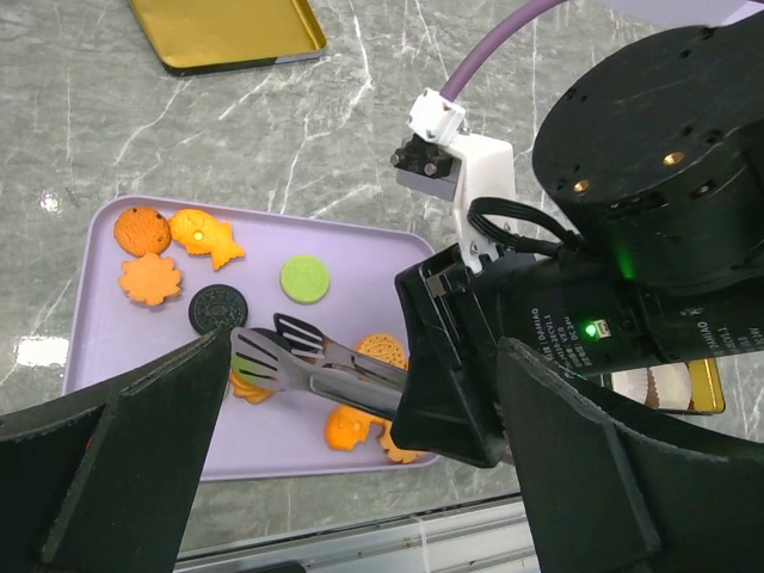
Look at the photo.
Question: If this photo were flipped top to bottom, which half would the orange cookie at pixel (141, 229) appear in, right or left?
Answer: left

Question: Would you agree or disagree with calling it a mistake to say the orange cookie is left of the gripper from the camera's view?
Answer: disagree

